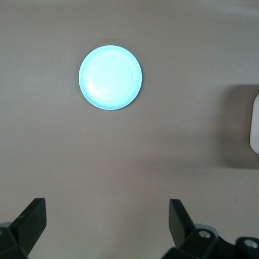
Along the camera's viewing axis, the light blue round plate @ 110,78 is 622 millimeters out.
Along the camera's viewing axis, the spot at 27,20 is 608 millimeters out.
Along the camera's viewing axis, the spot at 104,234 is 682 millimeters out.
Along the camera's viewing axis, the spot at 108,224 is 678 millimeters out.
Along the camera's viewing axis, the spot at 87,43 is 618 millimeters out.
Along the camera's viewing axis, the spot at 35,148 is 648 millimeters out.
